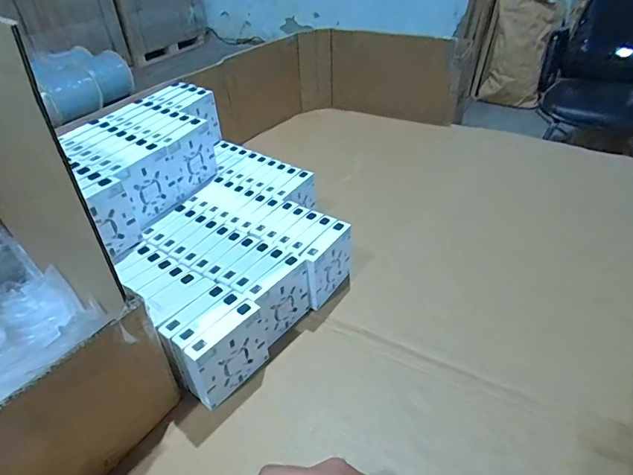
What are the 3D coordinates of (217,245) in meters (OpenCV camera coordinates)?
(-0.123, 0.010, 0.535)

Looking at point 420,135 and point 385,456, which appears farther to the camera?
point 420,135

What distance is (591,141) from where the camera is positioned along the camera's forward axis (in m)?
1.97

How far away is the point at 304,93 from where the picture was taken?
105.7 cm

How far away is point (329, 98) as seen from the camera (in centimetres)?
108.2

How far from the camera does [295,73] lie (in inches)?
40.15

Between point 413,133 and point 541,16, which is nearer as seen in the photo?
point 413,133

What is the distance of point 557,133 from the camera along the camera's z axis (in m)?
2.02

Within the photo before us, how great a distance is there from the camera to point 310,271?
20.28 inches

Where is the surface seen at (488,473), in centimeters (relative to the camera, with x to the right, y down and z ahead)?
(15.9, 21.9, 39.8)

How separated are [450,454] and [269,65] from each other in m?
0.85

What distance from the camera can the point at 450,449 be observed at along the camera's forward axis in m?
0.41

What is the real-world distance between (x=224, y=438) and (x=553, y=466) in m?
0.31

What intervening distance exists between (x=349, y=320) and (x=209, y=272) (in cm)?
18.4

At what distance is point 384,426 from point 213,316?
0.21 m

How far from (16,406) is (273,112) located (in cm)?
85.3

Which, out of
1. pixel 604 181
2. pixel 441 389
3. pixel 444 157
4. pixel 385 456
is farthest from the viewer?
pixel 444 157

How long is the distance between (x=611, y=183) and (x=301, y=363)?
679mm

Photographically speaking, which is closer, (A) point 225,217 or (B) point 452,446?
(B) point 452,446

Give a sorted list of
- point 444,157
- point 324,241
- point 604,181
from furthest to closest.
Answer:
1. point 444,157
2. point 604,181
3. point 324,241

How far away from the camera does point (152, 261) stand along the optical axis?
1.676 feet

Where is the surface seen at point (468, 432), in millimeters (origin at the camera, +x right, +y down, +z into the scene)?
(150, 192, 424)

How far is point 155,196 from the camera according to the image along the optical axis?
1.875 ft
